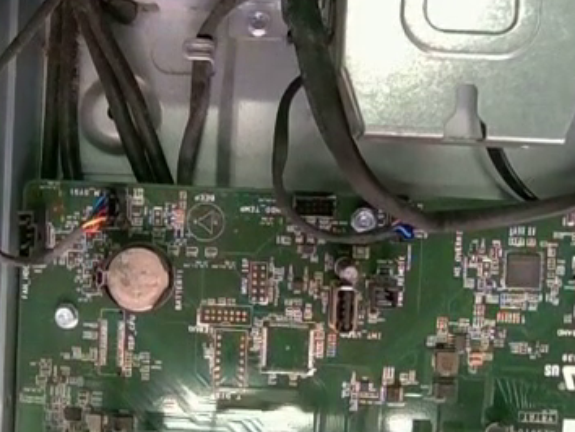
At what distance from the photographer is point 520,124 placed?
0.125 meters

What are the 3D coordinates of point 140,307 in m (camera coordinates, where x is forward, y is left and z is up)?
(0.200, 0.046, -0.029)

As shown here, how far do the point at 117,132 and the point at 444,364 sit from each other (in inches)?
5.21

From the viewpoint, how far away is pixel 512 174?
209 mm

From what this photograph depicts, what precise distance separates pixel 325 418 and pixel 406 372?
0.099ft

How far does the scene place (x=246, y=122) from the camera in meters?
0.221

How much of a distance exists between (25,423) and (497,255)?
6.42 inches

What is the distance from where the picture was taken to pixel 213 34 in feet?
0.709

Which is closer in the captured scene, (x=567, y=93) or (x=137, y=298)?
(x=567, y=93)

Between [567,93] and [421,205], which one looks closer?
[567,93]

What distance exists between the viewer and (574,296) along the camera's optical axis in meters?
0.208

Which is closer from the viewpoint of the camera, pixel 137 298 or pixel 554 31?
pixel 554 31

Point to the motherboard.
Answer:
[164, 377]

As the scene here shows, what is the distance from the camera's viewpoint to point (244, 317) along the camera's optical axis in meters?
0.207

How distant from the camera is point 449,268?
208 mm

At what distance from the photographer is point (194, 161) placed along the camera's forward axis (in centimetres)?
22.1

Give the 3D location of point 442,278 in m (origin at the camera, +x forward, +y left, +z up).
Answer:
(0.208, -0.050, -0.020)

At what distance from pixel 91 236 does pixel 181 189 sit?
0.108 feet
